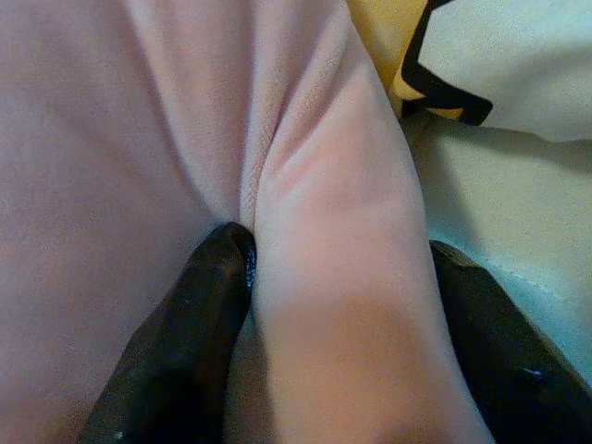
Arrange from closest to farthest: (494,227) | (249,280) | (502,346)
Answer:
(502,346)
(249,280)
(494,227)

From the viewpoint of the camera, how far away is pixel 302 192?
83 millimetres

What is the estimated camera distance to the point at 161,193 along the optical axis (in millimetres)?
90

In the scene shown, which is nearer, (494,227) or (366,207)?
(366,207)

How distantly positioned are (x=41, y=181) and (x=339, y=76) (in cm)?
6.8

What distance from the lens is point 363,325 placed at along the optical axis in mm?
65

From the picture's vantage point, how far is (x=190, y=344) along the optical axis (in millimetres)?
63

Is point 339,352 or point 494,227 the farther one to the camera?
point 494,227

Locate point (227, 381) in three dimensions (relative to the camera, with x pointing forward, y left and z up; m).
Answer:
(0.069, 0.012, -0.030)

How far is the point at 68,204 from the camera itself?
0.247 feet

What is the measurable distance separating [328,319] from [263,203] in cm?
3.5

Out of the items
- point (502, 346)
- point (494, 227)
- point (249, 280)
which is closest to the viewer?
point (502, 346)

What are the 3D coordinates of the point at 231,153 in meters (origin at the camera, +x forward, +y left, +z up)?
(0.092, 0.015, 0.016)

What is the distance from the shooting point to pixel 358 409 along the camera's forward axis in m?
0.058

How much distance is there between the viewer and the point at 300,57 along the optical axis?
0.088m

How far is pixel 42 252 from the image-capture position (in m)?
0.071

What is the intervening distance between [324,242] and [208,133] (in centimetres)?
3.9

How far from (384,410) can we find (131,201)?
67 millimetres

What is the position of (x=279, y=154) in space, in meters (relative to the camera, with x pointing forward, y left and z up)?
(0.090, 0.004, 0.015)

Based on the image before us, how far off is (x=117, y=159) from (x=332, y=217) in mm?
49

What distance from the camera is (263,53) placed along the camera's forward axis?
0.281 feet

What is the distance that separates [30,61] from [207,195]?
0.044 meters

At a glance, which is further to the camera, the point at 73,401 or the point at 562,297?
the point at 562,297
